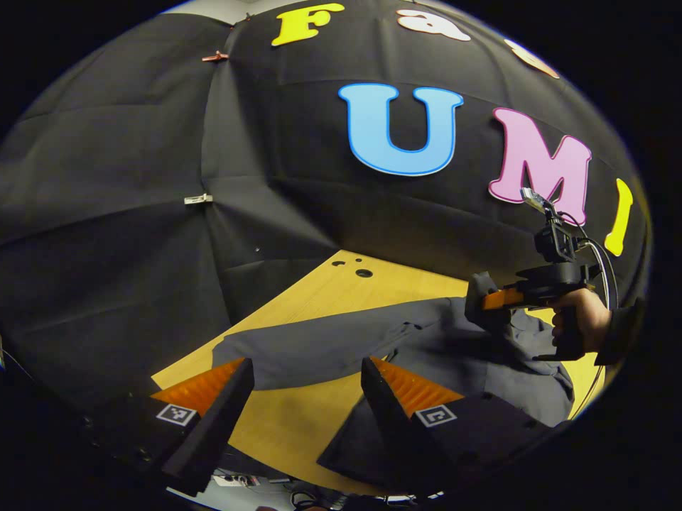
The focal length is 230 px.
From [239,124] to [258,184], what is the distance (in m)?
0.275

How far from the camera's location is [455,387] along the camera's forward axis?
0.301 m

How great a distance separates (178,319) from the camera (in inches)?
23.42

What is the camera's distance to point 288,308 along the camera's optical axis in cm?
50.1

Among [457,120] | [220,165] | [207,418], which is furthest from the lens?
[220,165]

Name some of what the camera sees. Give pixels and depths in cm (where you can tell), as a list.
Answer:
- cable (601, 262)
- shirt (437, 341): 41.1 cm
- table (352, 284): 62.6 cm
- outstretched sleeve (295, 355): 36.3 cm

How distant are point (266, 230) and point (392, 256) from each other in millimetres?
457

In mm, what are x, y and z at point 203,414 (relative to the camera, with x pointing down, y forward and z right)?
(85, 66, -61)

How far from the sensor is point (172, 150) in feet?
1.561

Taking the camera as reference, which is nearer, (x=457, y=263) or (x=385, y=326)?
(x=385, y=326)

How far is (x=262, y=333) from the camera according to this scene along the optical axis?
1.302 feet

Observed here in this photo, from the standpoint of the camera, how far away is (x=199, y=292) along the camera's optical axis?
662mm

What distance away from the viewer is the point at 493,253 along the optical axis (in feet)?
1.935

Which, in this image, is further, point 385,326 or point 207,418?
point 385,326

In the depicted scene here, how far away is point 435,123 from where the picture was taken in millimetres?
461

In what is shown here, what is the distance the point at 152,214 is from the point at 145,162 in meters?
0.186

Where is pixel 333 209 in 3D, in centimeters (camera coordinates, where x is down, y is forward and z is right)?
(-17.5, 74.0, -2.2)

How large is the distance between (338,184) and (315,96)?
1.112 ft
